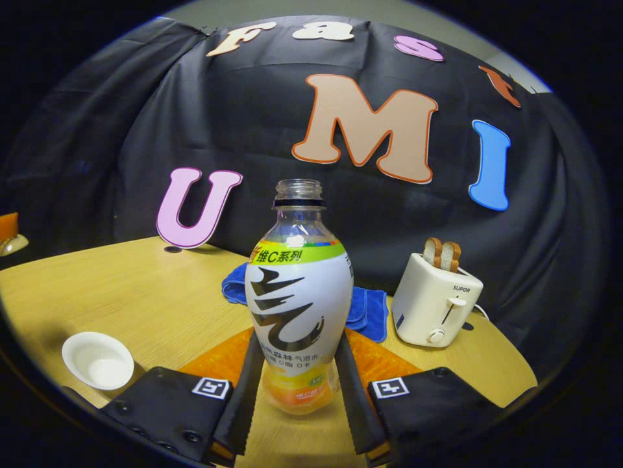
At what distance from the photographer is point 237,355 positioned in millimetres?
92

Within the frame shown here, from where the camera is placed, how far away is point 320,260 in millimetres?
97

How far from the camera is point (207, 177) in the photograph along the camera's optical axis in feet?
2.013

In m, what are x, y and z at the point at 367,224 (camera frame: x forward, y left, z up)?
(0.540, -0.150, 0.029)

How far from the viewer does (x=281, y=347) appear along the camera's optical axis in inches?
3.66

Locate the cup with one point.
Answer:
(98, 361)

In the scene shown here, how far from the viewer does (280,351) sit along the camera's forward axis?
0.094 metres

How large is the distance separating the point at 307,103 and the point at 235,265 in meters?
0.574

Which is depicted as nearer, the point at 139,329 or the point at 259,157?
the point at 139,329

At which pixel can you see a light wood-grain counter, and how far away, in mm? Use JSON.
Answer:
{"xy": [145, 305], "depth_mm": 260}

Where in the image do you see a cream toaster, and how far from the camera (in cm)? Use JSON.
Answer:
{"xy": [436, 305], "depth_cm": 28.8}

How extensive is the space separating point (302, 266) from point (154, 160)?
2.960ft

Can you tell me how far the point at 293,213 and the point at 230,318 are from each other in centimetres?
28.8

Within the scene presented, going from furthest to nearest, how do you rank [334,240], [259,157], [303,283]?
[259,157] > [334,240] > [303,283]

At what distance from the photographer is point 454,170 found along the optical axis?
44.2cm

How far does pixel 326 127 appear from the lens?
49.6cm

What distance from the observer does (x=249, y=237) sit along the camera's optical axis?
0.631 m

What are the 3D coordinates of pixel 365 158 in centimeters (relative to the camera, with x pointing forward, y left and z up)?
(49.5, -14.0, 22.1)

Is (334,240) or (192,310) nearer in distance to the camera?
(334,240)

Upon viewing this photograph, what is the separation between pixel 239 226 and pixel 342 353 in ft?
1.941
